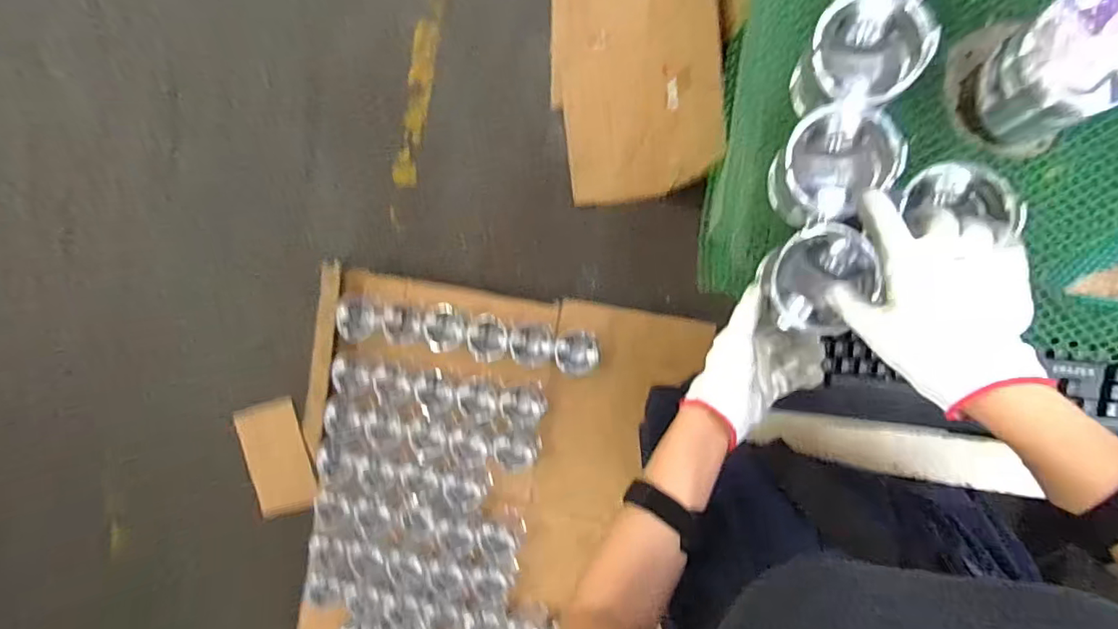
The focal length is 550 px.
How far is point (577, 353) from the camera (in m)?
1.18
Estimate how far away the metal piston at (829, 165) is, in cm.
49.5
